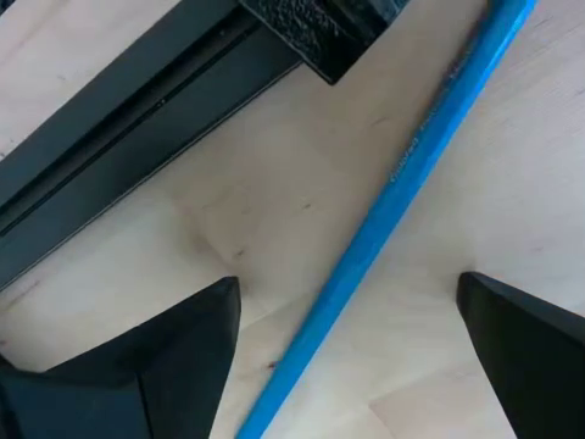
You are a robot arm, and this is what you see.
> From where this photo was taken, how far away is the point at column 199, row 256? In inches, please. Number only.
4.0
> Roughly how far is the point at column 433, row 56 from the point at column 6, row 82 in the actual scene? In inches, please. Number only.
3.5
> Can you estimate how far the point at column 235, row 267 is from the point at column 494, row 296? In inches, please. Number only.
2.5
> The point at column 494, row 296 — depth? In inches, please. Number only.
3.4
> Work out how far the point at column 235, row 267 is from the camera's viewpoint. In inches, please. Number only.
4.0
